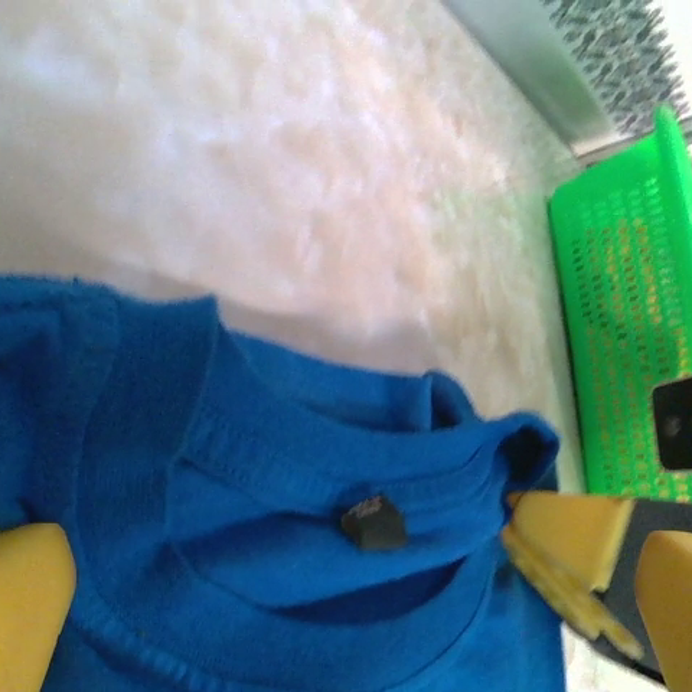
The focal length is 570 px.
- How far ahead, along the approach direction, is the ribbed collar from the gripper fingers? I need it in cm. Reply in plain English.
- Along the gripper's pointing direction, the ribbed collar lies ahead of the fingertips by 5 centimeters.
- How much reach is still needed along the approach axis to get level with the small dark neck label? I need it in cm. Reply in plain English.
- In the gripper's forward direction, the gap from the tips to the small dark neck label measures 5 centimeters.
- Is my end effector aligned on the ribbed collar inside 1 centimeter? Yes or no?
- no
